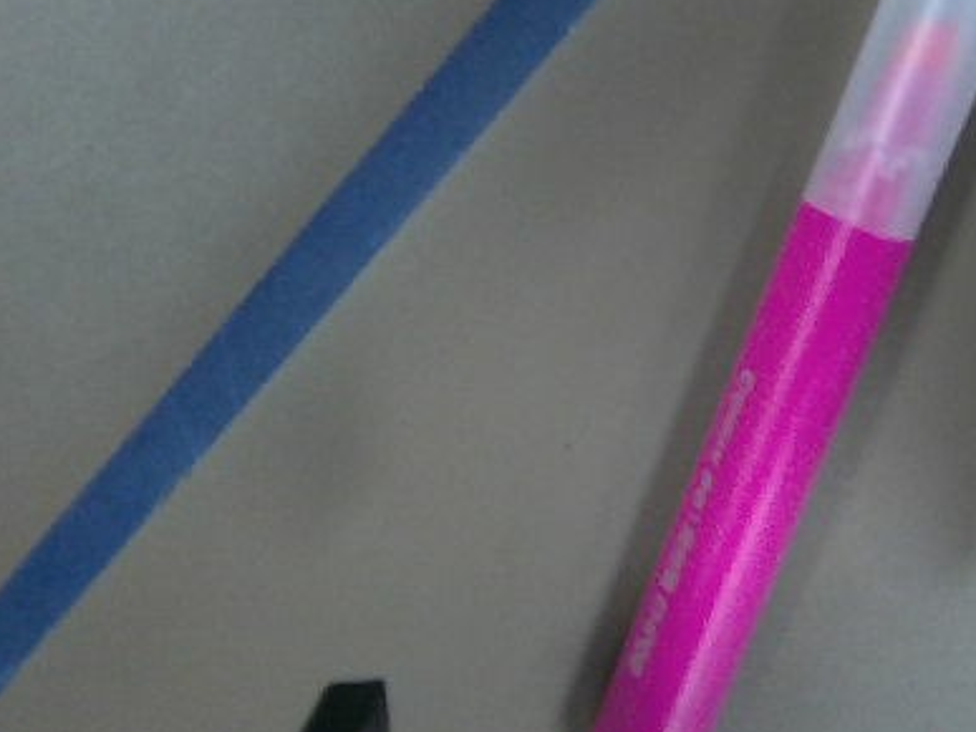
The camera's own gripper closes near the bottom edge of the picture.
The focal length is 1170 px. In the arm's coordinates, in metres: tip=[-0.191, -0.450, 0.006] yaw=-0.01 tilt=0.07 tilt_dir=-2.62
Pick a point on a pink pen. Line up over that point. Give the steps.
Pink pen: pixel (778, 460)
Going straight down, the gripper lands at: (726, 696)
Error right in the picture: about 0.008 m
Error up in the picture: about 0.035 m
Picture right, in the arm's axes = (cos(yaw), sin(yaw)) = (cos(-0.01), sin(-0.01)) = (1.000, -0.010)
Picture up, in the arm's axes = (-sin(yaw), cos(yaw)) = (0.010, 1.000)
Move = error right * picture right + error up * picture up = 0.008 * (1.000, -0.010) + 0.035 * (0.010, 1.000) = (0.008, 0.035) m
Goal = tip + move = (-0.191, -0.450) + (0.008, 0.035) = (-0.183, -0.415) m
Distance to move = sqrt(0.008^2 + 0.035^2) = 0.036 m
Already lined up (within 0.02 m)? 0.036 >= 0.02, so no
